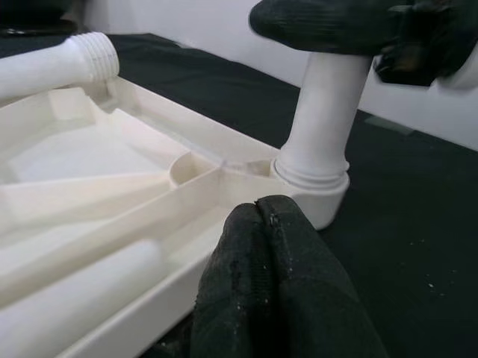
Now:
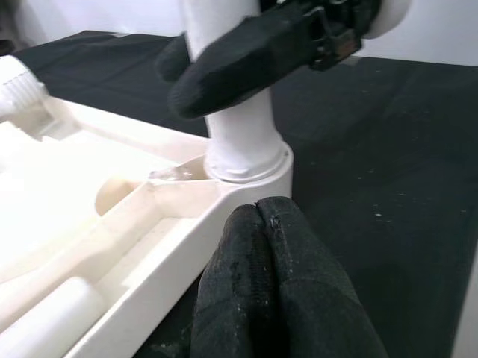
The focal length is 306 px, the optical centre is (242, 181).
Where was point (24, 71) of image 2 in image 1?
[110, 49]
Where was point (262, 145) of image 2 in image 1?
[332, 162]
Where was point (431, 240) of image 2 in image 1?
[463, 288]
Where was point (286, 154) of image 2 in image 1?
[345, 177]
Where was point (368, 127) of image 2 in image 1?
[407, 178]
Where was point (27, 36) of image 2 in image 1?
[91, 22]
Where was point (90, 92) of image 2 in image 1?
[149, 84]
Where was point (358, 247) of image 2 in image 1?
[395, 277]
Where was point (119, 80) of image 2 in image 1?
[177, 81]
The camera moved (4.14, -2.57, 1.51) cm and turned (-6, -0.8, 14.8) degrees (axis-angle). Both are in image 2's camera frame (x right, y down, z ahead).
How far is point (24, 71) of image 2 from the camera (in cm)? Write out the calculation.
In image 1: (110, 49)
Lens distortion: small
Corrected for the turn = (110, 49) rotated by (6, 0.8, -14.8) degrees = (74, 51)
Parallax in x = 74 − 24 = 50 px
Pixels from centre = 74 − 242 = -168 px
Depth = (focal length × move right − pixels from centre × move ahead) ÷ parallax = (306 × 4.14 − (-168) × 1.51) ÷ 50 = (1266.84 − (-253.68)) ÷ 50 = 1520.52 ÷ 50 = 30.4 cm
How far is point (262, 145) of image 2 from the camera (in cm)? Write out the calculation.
In image 1: (332, 162)
Lens distortion: small
Corrected for the turn = (332, 162) rotated by (6, 0.8, -14.8) degrees = (326, 106)
Parallax in x = 326 − 262 = 64 px
Pixels from centre = 326 − 242 = 84 px
Depth = (focal length × move right − pixels from centre × move ahead) ÷ parallax = (306 × 4.14 − 84 × 1.51) ÷ 64 = (1266.84 − 126.84) ÷ 64 = 1140 ÷ 64 = 17.8 cm
